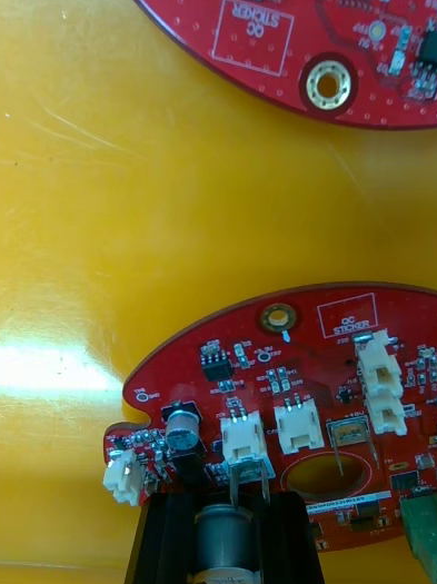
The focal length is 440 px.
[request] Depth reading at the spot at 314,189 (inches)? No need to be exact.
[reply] 3 inches
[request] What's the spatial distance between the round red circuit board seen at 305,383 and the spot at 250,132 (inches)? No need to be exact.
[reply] 2 inches
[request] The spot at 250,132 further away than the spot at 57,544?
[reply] No
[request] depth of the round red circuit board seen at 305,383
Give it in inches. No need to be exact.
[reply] 3 inches
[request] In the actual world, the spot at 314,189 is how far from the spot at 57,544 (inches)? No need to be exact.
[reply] 5 inches
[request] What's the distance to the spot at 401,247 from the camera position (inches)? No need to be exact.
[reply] 3 inches
